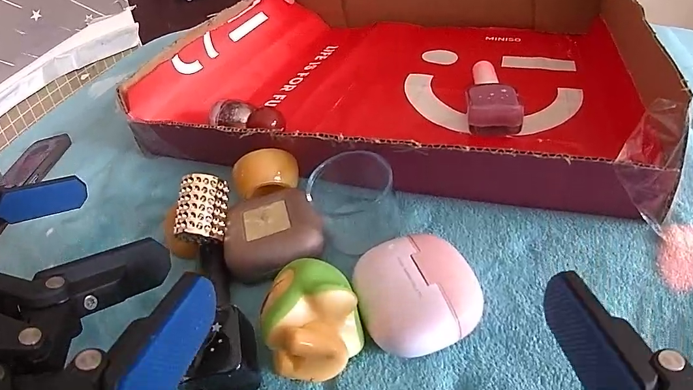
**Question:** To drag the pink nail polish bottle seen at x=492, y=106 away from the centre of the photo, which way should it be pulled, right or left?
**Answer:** right

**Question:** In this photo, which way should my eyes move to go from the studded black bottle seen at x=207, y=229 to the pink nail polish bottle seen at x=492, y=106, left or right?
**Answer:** right

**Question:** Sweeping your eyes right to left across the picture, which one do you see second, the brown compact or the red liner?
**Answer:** the brown compact

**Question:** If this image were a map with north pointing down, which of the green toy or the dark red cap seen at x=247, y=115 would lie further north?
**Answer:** the green toy

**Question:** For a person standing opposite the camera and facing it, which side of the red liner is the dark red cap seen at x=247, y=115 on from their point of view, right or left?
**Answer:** right

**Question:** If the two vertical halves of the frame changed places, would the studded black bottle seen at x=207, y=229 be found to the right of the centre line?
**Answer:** yes

